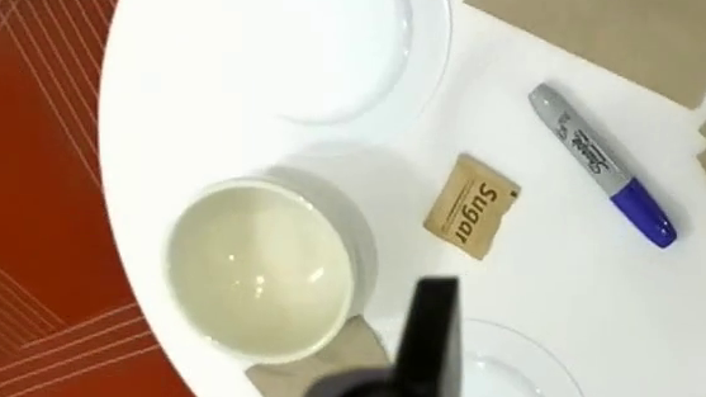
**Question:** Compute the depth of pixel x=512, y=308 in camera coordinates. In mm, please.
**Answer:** 655 mm.

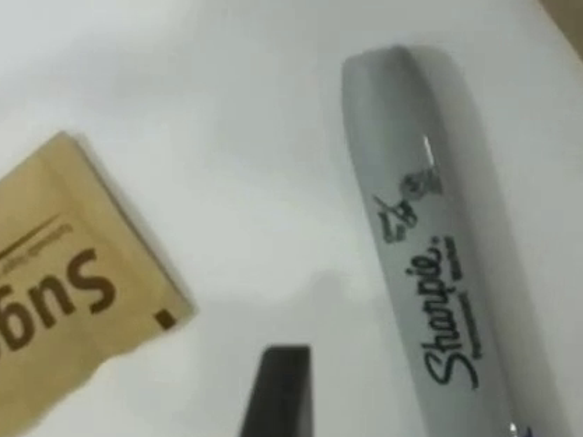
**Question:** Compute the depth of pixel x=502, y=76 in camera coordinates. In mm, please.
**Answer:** 207 mm.

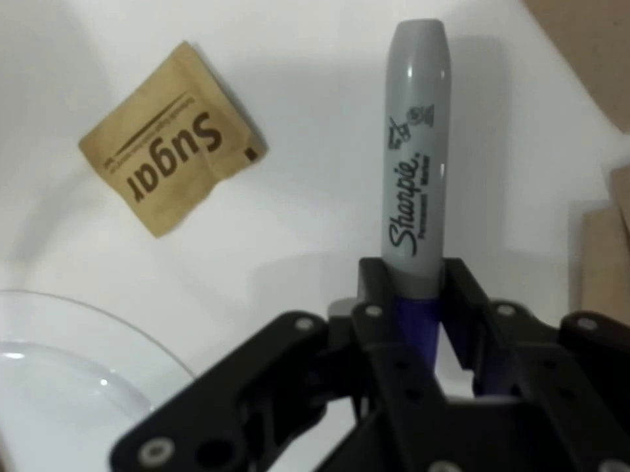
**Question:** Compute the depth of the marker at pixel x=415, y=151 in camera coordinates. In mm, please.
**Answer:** 149 mm.

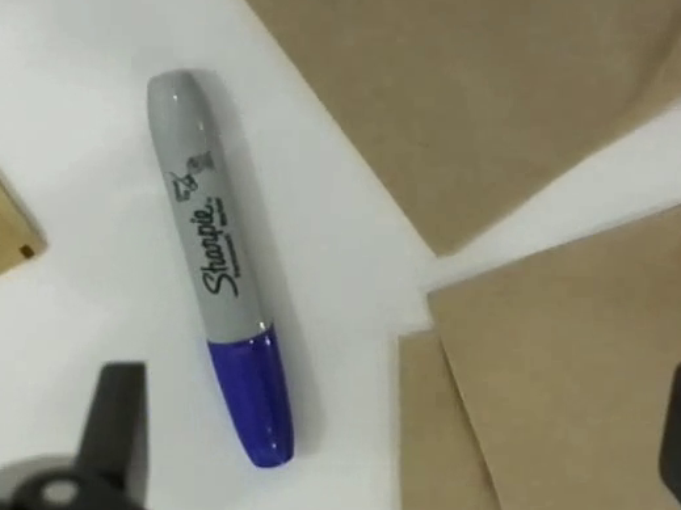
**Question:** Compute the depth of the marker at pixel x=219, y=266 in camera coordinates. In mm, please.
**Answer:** 302 mm.

